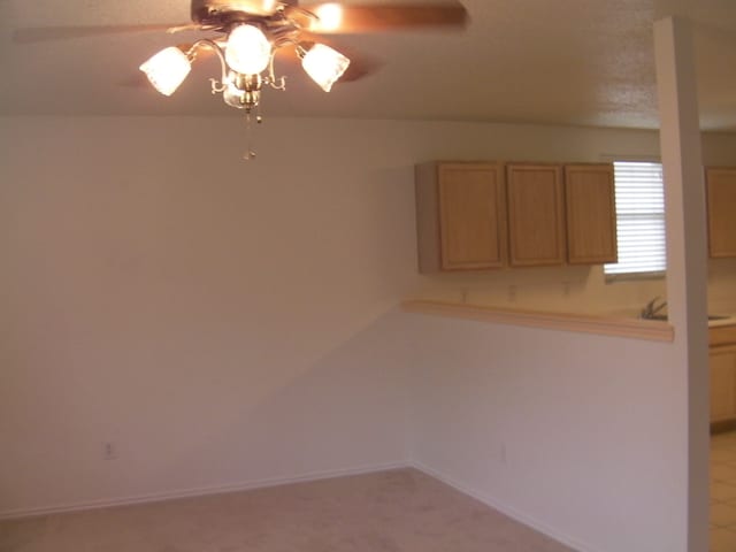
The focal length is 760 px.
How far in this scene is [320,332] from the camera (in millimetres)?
5273

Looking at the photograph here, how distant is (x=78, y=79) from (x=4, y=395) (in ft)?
6.65

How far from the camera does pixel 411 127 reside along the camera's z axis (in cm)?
554

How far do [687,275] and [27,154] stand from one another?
379cm

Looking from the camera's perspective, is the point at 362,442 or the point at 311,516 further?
the point at 362,442

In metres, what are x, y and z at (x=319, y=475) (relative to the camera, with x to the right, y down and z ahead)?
(-0.34, 1.38, 5.24)

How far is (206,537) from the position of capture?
4160mm

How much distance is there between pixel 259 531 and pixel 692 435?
2.37 meters

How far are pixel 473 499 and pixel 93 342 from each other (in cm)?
255

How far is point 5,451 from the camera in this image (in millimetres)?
4594

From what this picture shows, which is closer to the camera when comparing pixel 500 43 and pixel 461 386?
pixel 500 43

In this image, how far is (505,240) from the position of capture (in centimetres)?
555

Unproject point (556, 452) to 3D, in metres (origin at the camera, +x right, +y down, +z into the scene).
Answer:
(0.98, 0.92, 3.93)

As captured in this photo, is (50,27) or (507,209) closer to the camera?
(50,27)

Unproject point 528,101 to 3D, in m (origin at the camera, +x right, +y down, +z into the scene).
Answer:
(1.06, -1.15, 5.00)

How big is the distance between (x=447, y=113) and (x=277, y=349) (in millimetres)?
2022

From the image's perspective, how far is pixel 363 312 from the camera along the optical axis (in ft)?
17.7

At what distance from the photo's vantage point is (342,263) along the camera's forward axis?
533 centimetres

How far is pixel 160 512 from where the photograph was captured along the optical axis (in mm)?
4629

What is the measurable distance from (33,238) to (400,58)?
101 inches

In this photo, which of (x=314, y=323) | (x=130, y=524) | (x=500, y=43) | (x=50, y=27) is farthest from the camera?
(x=314, y=323)

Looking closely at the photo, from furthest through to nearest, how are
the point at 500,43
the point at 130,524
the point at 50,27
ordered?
the point at 130,524 → the point at 500,43 → the point at 50,27

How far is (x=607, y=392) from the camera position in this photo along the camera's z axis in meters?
3.54
